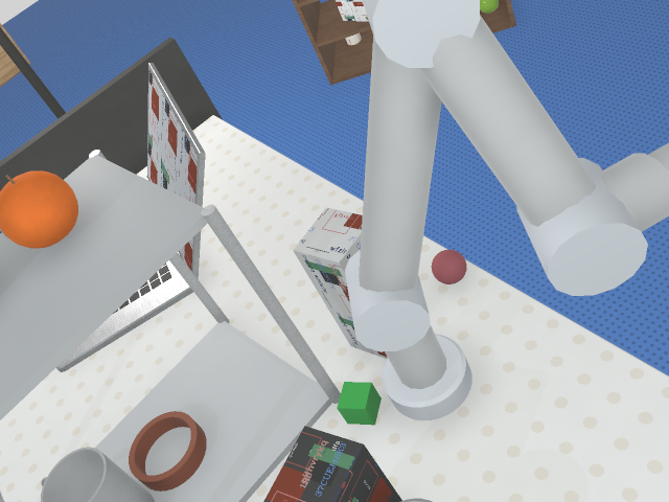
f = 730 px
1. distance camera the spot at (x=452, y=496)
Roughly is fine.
Around 726 mm.
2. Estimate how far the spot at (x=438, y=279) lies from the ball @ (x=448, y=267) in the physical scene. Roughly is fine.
Around 25 mm.
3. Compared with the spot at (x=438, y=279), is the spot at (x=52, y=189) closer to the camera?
Yes.
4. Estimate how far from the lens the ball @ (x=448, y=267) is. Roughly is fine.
Around 882 mm.
